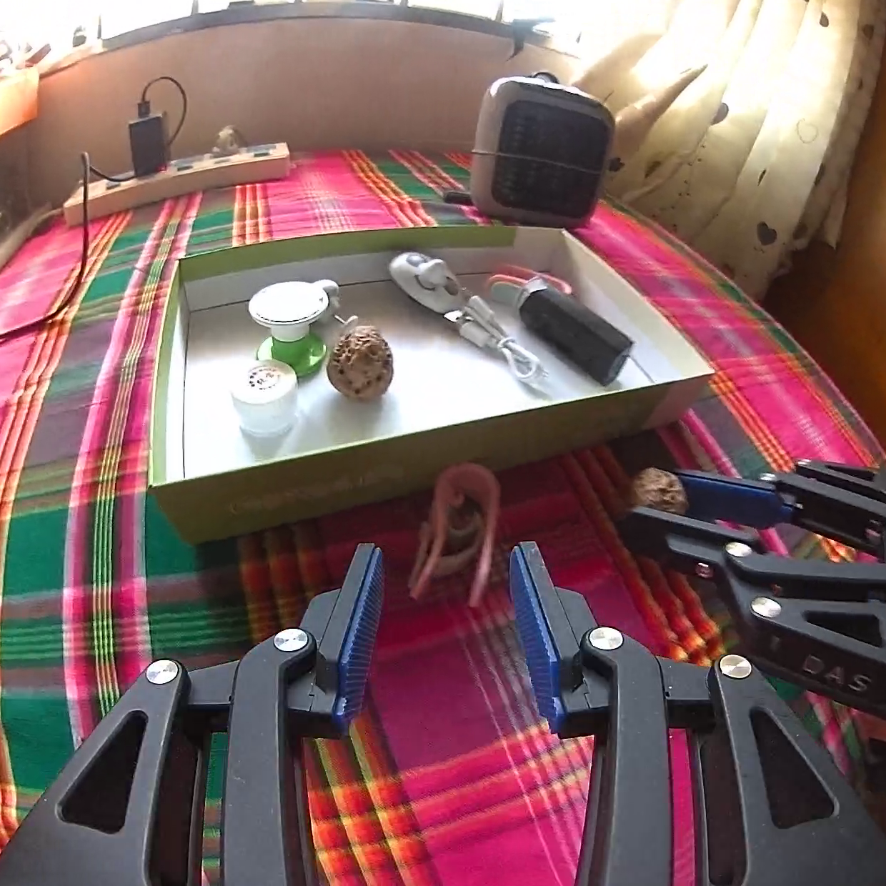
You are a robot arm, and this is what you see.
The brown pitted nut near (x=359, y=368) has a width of 1 in.
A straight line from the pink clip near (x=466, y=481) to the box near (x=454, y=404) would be 2 in long.
